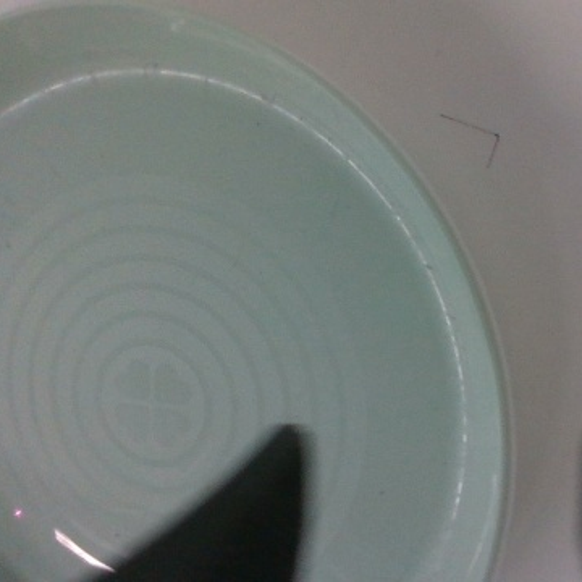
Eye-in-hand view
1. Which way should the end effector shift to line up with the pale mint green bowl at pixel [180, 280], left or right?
Left, no doubt.
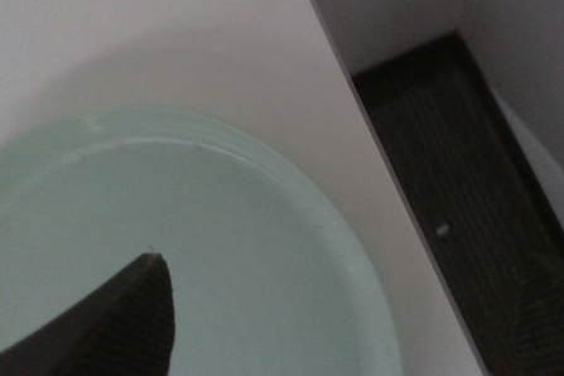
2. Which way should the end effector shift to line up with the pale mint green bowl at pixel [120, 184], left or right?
Left, no doubt.
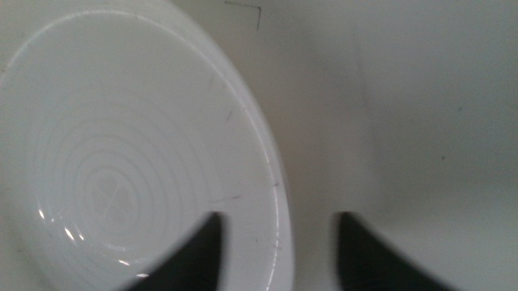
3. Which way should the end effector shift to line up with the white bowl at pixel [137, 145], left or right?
Left, no doubt.
